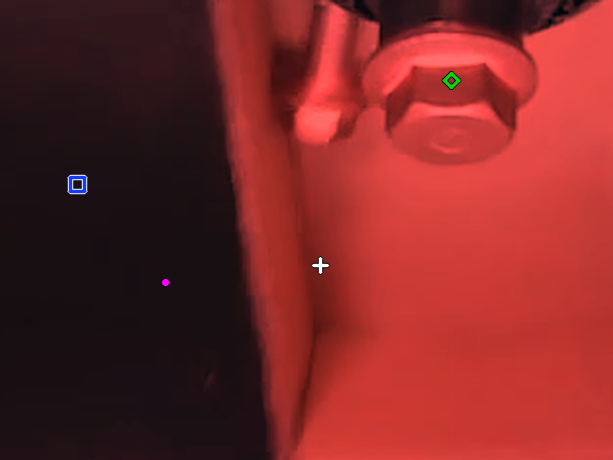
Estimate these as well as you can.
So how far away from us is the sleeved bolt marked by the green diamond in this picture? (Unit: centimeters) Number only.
11.1
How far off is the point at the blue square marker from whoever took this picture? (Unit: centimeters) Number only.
25.1
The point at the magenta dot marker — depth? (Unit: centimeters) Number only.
26.4
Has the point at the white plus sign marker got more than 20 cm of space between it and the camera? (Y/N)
Y
